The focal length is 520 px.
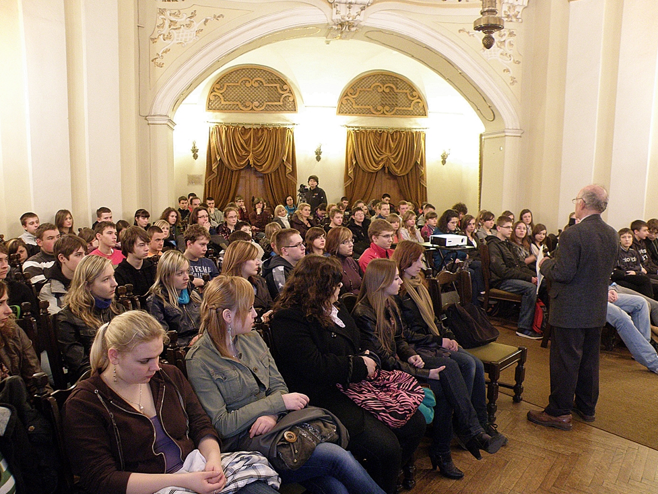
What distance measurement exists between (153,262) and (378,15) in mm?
5357

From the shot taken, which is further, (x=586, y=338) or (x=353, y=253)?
(x=353, y=253)

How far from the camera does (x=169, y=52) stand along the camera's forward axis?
7.06 metres

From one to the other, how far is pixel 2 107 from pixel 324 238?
3.79 metres

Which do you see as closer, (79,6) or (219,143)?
(79,6)

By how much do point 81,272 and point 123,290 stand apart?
412mm

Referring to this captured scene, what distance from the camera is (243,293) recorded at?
83.8 inches

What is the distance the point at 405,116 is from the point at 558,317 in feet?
32.6

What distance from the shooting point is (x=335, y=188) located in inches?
489

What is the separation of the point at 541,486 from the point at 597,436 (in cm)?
78

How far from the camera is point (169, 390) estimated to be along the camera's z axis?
185cm

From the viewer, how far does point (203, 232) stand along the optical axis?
3.96 meters

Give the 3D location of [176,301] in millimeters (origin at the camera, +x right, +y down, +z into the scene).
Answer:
(-863, 308, 2957)

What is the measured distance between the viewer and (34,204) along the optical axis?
5560 millimetres

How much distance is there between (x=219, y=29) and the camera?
282 inches

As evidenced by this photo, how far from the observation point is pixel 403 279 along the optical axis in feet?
10.0

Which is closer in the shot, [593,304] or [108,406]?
[108,406]

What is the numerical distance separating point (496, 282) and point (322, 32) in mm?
4648

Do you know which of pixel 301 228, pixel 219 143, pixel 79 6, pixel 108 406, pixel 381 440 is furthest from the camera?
pixel 219 143

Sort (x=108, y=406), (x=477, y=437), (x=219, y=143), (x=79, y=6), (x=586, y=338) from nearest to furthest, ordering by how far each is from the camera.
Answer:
(x=108, y=406)
(x=477, y=437)
(x=586, y=338)
(x=79, y=6)
(x=219, y=143)

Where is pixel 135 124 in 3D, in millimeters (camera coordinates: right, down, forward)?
(-2564, -1626, 6944)

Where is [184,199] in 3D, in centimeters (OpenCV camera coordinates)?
(-260, -86, 939)

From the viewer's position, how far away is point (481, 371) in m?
3.00
